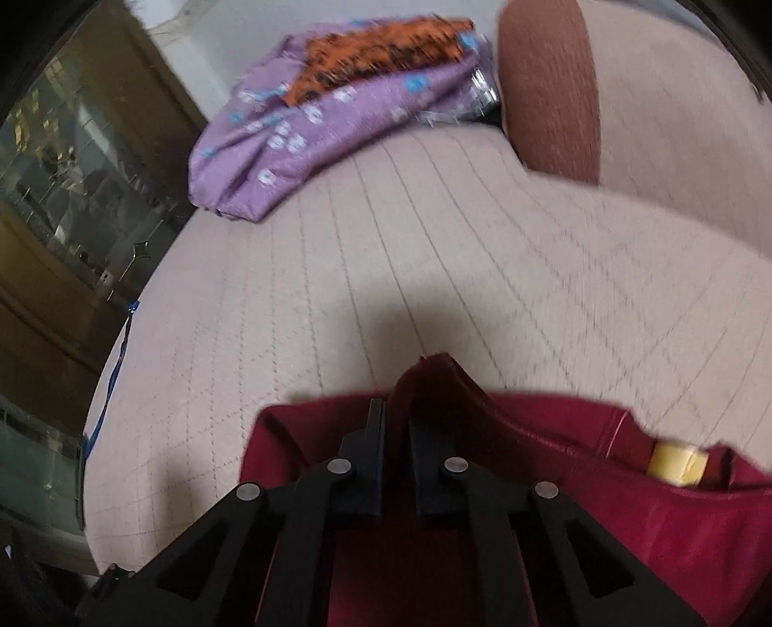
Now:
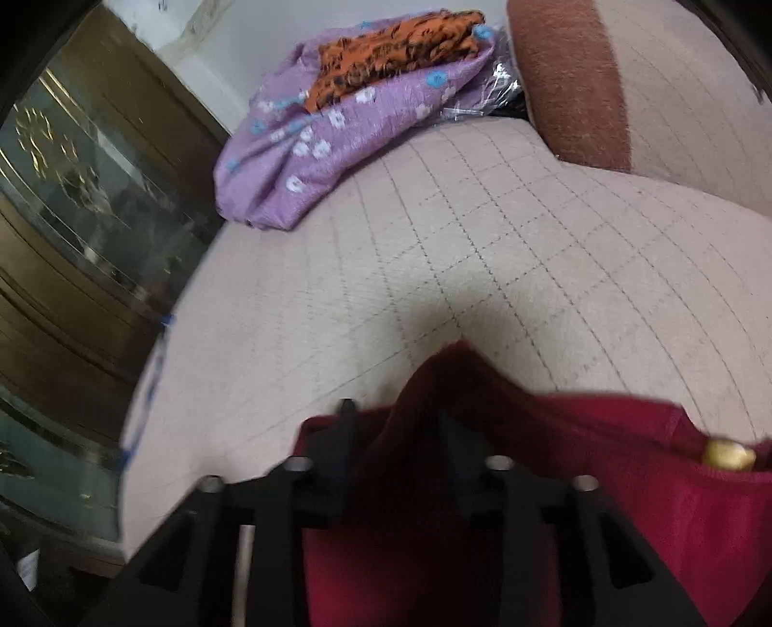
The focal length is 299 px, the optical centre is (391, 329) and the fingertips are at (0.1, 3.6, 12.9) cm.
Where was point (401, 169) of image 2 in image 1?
[371, 169]
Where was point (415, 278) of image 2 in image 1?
[375, 275]
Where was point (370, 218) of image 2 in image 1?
[337, 215]
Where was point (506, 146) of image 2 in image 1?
[476, 154]
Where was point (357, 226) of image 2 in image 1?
[323, 222]
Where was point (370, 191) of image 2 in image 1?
[339, 188]
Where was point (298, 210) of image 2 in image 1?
[268, 202]
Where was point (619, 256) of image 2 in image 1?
[576, 265]
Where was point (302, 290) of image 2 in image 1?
[266, 281]
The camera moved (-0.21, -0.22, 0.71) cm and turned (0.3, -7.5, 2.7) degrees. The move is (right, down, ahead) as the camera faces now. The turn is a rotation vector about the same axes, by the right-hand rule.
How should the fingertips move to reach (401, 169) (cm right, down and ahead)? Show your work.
Match in image 1: (371, 169)
Lens distortion: too large to triangulate
Estimated depth ≈ 26.0 cm
Right of the camera ≈ 0.9 cm
Down from the camera ≈ -15.7 cm
Offset = (right, down, depth) - fingertips = (0.9, -15.7, 26.0) - (0.1, 3.6, 12.9) = (0.8, -19.3, 13.1) cm
Between the fingers? no
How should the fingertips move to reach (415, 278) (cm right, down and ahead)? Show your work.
Match in image 1: (375, 275)
Lens distortion: small
Corrected for the turn = (375, 275) rotated by (-0.3, 7.5, -2.7) degrees = (412, 276)
Shift in x = 412 - 415 = -3 px, too small to triangulate
Estimated depth ≈ 20.1 cm
Right of the camera = (x - centre x) * depth / focal length = (415 - 391) * 20.1 / 299 = 1.6 cm
Down from the camera = (y - centre y) * depth / focal length = (278 - 329) * 20.1 / 299 = -3.4 cm
Offset = (right, down, depth) - fingertips = (1.6, -3.4, 20.1) - (0.1, 3.6, 12.9) = (1.5, -7.0, 7.2) cm
Between the fingers? no
